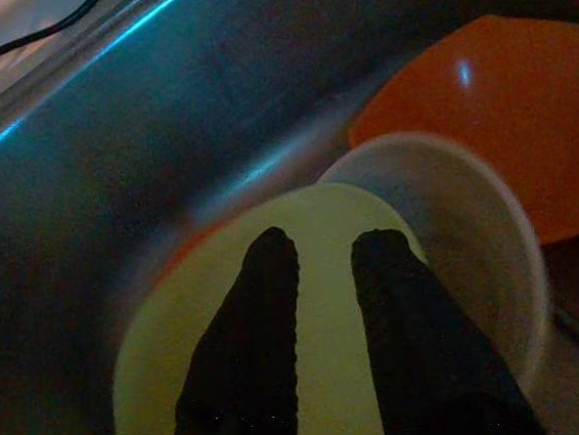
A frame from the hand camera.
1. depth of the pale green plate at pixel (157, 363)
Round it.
approximately 22 centimeters
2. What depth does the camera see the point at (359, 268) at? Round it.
approximately 9 centimeters
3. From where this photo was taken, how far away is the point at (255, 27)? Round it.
approximately 31 centimeters
